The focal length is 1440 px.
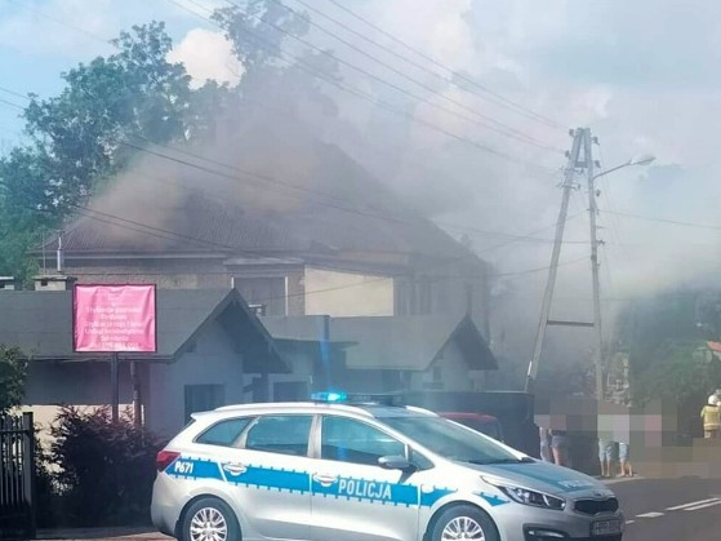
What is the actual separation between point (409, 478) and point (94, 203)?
140 feet

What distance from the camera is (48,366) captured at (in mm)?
27647

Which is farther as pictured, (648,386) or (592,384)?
(592,384)

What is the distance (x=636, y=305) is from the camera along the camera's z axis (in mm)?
42785

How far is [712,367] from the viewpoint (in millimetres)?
36794

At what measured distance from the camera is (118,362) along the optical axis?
25326mm

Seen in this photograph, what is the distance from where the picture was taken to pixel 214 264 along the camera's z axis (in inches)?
1949

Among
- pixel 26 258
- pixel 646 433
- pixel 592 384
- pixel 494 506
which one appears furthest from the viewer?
pixel 26 258

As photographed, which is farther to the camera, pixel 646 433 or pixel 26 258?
pixel 26 258

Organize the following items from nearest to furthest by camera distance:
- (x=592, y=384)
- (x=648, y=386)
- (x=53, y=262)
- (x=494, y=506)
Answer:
(x=494, y=506)
(x=648, y=386)
(x=592, y=384)
(x=53, y=262)

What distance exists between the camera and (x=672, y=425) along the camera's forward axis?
83.3 feet

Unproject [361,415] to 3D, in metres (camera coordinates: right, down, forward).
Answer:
(0.01, 1.35, 13.48)

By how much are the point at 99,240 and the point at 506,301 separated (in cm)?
1502

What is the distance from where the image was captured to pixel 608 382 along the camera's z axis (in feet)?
135

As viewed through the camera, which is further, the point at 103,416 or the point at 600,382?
the point at 600,382

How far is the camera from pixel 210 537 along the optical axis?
13842 millimetres

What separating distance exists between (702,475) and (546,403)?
4.58m

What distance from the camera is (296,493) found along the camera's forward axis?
44.0 ft

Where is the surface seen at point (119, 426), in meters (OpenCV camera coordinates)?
(-3.49, 2.26, 20.99)

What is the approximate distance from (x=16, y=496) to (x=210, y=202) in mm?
31451

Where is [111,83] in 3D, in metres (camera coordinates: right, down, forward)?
(-11.16, -8.40, 64.97)

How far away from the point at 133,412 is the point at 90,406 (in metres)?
1.33

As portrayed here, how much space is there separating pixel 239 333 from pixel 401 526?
18.4 metres
